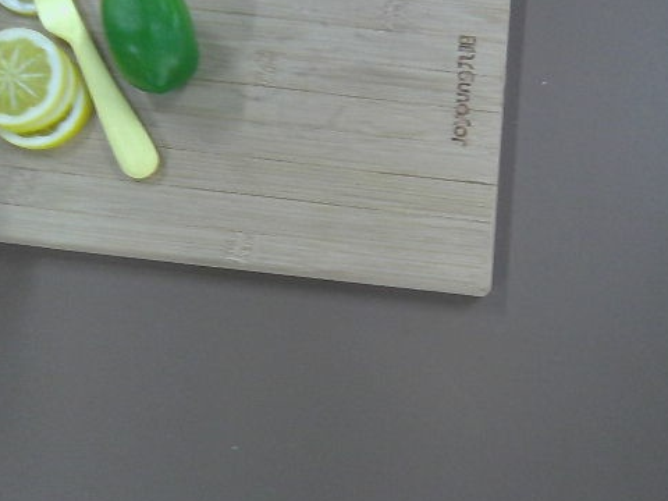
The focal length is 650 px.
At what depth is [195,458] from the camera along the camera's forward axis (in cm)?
36.9

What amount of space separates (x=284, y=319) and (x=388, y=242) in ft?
0.25

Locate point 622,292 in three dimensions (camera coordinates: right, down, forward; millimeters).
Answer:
(171, 25, 374)

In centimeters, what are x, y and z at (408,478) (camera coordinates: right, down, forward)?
(4.2, 12.9, 36.0)

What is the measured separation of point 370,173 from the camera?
384 mm

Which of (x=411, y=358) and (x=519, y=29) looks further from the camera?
(x=519, y=29)

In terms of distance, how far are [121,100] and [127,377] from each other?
0.530ft

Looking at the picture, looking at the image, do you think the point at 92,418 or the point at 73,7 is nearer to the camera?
the point at 92,418

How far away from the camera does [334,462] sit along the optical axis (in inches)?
14.34

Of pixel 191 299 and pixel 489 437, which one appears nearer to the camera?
pixel 489 437

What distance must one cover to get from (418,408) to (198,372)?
129 millimetres

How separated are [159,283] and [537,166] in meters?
0.24

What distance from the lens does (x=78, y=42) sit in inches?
15.75

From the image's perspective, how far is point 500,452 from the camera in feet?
1.18

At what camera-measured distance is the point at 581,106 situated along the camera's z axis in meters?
0.40

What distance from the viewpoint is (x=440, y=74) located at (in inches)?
15.48

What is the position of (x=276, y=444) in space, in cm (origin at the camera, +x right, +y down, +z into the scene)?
(-3.3, 11.1, 36.8)

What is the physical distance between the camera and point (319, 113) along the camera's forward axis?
393 mm

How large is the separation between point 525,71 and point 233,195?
197mm

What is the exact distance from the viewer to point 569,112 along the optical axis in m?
0.40

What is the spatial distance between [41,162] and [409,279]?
228 millimetres
